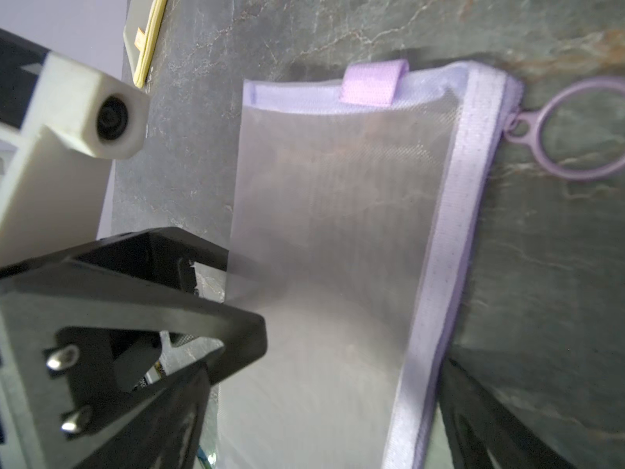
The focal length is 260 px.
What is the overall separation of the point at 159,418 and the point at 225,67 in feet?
0.702

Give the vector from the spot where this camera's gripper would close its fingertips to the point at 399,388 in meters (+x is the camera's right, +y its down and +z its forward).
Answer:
(0.032, 0.011, 0.013)

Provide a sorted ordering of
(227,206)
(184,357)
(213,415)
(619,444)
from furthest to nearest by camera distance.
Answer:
(184,357)
(213,415)
(227,206)
(619,444)

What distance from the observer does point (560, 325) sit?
7.4cm

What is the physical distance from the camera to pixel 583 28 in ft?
0.227

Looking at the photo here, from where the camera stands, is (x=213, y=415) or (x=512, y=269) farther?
(x=213, y=415)

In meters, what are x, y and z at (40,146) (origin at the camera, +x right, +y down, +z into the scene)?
(-0.087, -0.026, 0.087)

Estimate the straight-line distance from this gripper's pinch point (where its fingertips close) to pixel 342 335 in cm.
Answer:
3.5

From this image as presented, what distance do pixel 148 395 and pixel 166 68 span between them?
316 mm

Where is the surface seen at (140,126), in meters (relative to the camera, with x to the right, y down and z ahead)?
(-0.069, -0.041, 0.108)

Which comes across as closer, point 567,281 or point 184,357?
point 567,281

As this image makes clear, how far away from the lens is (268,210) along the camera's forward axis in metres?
0.169

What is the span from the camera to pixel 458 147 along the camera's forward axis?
0.089 meters

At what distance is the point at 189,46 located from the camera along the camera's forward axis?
25.1 cm

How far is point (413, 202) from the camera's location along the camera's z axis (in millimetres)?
103

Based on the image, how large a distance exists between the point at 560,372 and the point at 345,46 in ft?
0.472

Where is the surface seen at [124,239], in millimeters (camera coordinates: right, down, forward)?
(-100, 2, 144)

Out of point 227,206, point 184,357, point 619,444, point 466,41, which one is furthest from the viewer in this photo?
point 184,357

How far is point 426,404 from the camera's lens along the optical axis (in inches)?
4.00

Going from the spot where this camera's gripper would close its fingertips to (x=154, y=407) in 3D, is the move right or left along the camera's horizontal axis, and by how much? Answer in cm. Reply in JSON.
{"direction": "left", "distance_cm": 4.7}

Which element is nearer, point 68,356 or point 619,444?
point 619,444

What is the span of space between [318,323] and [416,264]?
2.44 inches

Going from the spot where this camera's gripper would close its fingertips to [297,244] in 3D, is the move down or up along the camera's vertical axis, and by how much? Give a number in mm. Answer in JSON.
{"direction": "up", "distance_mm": 43}

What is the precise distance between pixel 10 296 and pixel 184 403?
6.0cm

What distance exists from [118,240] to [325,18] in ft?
0.496

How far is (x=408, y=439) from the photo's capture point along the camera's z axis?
4.20 inches

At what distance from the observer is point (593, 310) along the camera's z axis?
0.228ft
